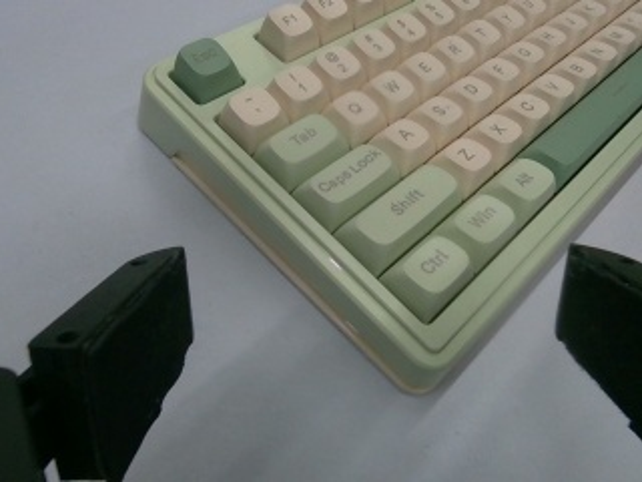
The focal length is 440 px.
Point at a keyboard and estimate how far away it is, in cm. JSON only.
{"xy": [410, 135], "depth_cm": 14.5}
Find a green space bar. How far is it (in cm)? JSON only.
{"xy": [568, 143], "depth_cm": 15.3}
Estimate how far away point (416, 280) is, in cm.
11.8
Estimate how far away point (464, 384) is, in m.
0.131
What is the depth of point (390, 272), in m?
0.122
